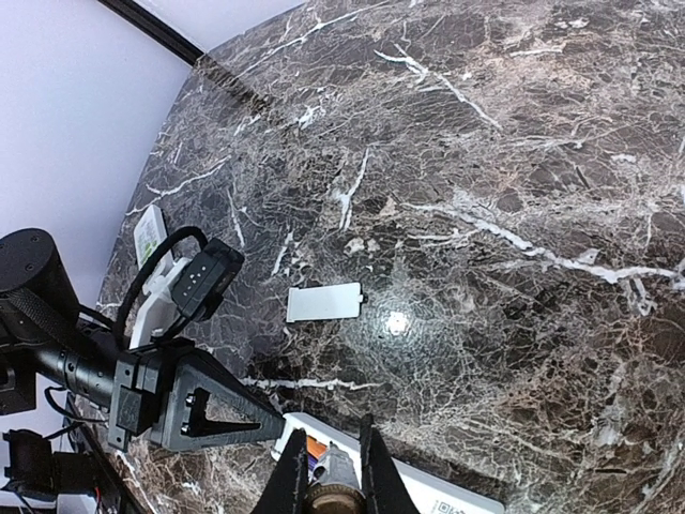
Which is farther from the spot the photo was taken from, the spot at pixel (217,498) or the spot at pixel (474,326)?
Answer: The spot at pixel (217,498) is further.
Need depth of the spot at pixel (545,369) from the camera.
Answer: That's 6.5 in.
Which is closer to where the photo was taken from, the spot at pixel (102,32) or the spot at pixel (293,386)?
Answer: The spot at pixel (293,386) is the nearer one.
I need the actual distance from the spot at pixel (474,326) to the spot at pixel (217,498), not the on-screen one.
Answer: I'd say 10.0 in.
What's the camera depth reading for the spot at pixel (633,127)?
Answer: The depth is 6.5 in.
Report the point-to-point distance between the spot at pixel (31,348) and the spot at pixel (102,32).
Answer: roughly 25.1 in
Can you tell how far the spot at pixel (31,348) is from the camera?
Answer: About 7.1 in from the camera.
